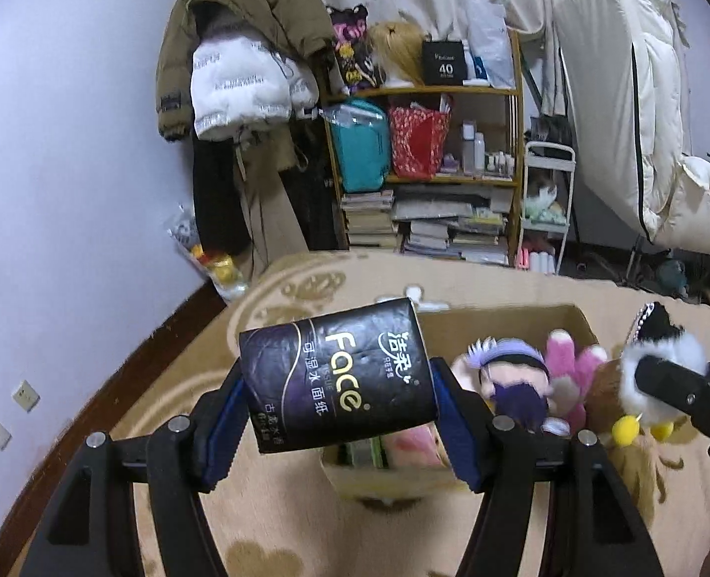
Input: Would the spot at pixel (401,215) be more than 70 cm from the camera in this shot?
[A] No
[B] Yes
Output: B
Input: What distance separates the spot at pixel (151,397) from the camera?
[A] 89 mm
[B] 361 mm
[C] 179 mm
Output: B
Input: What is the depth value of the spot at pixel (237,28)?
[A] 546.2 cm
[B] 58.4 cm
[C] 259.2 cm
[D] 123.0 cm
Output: B
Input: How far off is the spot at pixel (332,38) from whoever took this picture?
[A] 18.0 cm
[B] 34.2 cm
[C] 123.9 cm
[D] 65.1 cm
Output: D
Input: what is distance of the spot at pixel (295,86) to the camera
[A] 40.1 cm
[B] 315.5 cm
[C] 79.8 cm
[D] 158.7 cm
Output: C
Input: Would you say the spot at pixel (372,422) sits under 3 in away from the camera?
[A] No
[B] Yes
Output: A
